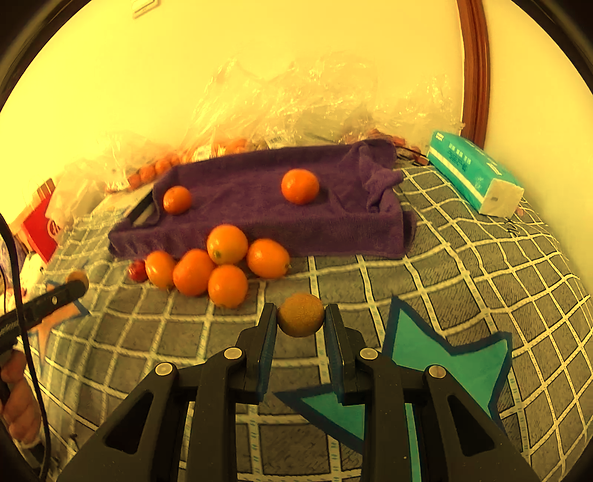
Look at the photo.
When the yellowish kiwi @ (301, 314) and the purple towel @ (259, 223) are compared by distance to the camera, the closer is the yellowish kiwi.
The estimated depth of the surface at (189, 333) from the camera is 6 inches.
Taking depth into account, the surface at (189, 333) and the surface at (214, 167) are 11 inches apart.
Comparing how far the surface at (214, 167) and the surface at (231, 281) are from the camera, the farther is the surface at (214, 167).
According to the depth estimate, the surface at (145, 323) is 6 inches from the camera.
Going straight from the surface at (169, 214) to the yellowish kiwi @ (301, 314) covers 10 inches.
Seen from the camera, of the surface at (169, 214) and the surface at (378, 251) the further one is the surface at (169, 214).
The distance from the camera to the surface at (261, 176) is 13 inches.
